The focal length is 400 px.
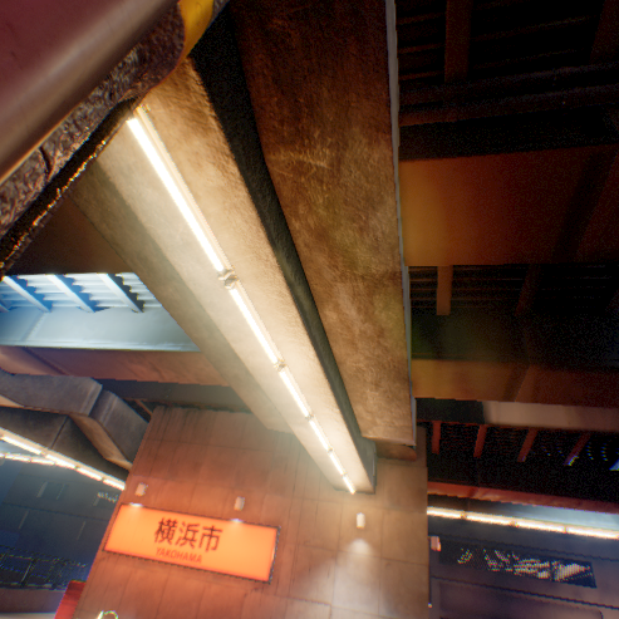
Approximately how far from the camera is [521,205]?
5.41m

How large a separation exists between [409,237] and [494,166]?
1.63 meters

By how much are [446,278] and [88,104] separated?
332 inches

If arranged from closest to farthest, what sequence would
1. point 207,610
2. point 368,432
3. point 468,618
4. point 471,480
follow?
point 368,432 < point 207,610 < point 471,480 < point 468,618

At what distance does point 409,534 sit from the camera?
14201 millimetres

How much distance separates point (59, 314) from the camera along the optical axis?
13.0 metres

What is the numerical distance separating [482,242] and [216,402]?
15.4m

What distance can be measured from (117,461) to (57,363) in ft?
34.0

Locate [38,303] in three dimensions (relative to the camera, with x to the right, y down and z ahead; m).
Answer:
(-8.59, -0.23, 12.79)

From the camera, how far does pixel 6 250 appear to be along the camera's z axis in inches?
67.4

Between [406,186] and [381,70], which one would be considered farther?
[406,186]

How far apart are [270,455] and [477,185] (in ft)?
46.9

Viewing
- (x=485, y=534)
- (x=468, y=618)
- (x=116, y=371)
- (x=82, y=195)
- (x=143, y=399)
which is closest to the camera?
(x=82, y=195)

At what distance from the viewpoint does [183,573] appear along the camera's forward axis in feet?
49.5

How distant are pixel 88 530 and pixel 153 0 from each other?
52131mm

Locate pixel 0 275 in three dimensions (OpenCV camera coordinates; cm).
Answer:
(-130, -15, 169)

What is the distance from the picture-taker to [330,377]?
786 cm

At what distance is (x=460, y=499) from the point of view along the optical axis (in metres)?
22.3

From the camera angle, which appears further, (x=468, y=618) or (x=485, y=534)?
(x=485, y=534)

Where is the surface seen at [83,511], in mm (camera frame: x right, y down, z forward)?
(-23366, 20747, 43157)

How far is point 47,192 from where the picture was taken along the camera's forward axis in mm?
1879

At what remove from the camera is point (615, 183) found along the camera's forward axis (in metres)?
4.93

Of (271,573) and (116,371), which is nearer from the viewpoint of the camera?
(116,371)
